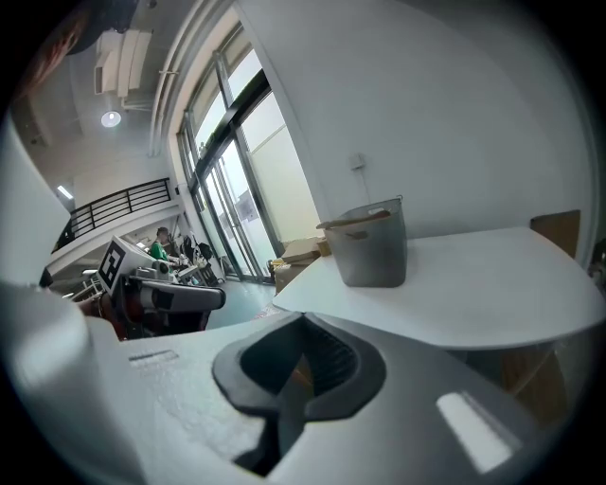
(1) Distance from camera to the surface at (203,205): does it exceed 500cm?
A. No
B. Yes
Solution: A
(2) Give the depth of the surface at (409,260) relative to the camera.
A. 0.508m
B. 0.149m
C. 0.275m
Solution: A
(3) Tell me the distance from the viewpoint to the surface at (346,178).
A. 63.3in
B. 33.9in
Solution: B
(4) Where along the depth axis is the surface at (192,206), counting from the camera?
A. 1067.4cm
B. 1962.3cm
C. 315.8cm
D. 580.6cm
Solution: C
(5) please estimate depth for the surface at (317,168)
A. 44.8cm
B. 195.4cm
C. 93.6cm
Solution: C
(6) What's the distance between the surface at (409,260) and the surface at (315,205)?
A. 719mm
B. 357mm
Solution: A
